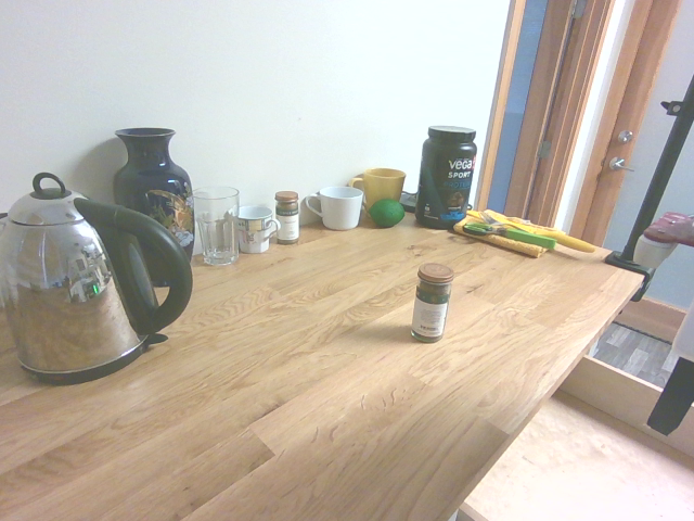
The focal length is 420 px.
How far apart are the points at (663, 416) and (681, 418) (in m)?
0.014
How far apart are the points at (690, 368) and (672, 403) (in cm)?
4.1
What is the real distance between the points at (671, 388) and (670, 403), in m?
0.016
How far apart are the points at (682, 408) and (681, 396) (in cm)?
1.2
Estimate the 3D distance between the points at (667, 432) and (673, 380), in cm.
5.8
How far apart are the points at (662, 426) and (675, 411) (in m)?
0.022
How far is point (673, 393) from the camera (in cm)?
36.0
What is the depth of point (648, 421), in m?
0.386
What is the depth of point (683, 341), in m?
0.309
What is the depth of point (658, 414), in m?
0.377
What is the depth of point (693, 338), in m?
0.304
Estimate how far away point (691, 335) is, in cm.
30.5
